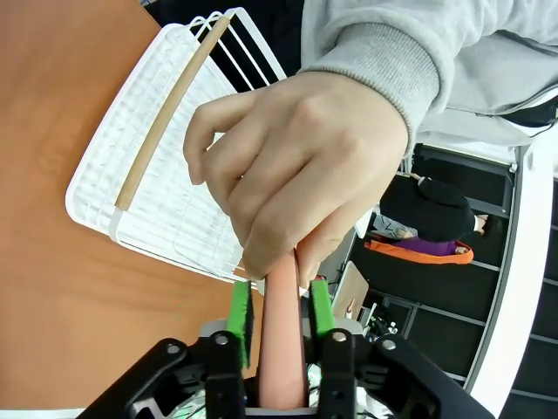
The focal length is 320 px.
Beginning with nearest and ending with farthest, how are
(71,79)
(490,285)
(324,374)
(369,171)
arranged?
(324,374) < (369,171) < (71,79) < (490,285)

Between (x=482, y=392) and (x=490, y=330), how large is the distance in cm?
90.6

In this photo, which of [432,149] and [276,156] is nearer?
[276,156]

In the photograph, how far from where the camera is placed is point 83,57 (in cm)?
29.5

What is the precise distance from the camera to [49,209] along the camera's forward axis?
31.2 cm

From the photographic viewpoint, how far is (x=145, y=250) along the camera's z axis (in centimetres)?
45.5

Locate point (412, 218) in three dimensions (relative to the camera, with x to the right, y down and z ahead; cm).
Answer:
(97.7, 2.7, 216.0)

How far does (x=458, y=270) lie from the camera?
13.182 ft

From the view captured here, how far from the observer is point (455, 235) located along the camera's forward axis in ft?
6.380

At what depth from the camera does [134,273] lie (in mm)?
455

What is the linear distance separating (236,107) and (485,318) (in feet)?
15.863

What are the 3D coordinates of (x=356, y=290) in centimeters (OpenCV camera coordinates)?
(58.3, 56.3, 227.7)

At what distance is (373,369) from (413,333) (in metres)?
4.677

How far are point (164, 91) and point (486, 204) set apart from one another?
500.8cm

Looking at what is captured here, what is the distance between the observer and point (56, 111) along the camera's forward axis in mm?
289

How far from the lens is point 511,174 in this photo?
403.7 centimetres

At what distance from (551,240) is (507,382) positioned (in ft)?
7.001

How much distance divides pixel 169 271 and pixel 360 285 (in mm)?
2056

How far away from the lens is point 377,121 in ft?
0.516

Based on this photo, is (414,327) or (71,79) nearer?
(71,79)

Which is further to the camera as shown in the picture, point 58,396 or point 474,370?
point 474,370

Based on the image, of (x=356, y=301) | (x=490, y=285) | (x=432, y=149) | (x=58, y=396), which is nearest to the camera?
(x=58, y=396)

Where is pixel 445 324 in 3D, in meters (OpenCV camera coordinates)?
(2.389, 1.556, 3.891)
